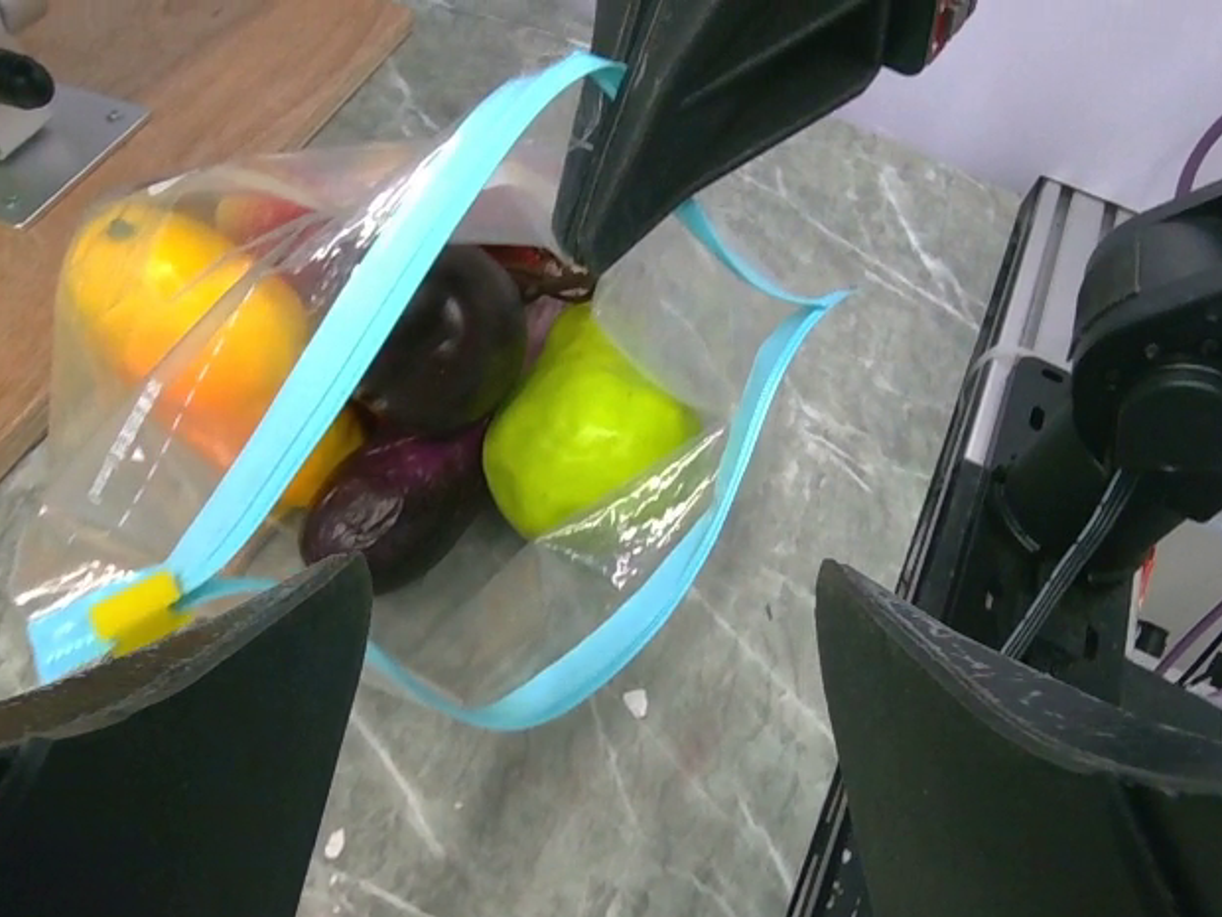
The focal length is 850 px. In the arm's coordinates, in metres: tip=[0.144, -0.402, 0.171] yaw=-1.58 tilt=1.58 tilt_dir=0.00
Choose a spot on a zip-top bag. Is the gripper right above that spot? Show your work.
Zip-top bag: at (428, 444)
Going straight down, the gripper lands at: (517, 841)
Offset right in the picture ≈ -0.044 m
Offset up in the picture ≈ 0.103 m
Picture right, in the arm's axes = (cos(yaw), sin(yaw)) = (cos(-1.58), sin(-1.58)) = (-0.009, -1.000)
Picture up, in the arm's axes = (-sin(yaw), cos(yaw)) = (1.000, -0.009)
Move = offset right × picture right + offset up × picture up = -0.044 × (-0.009, -1.000) + 0.103 × (1.000, -0.009) = (0.103, 0.043) m
Target = tip + move = (0.144, -0.402) + (0.103, 0.043) = (0.247, -0.359) m
Length of the move = √(0.103² + 0.043²) = 0.112 m
Lined up (within 0.02 m)? 0.112 ≥ 0.02, so no
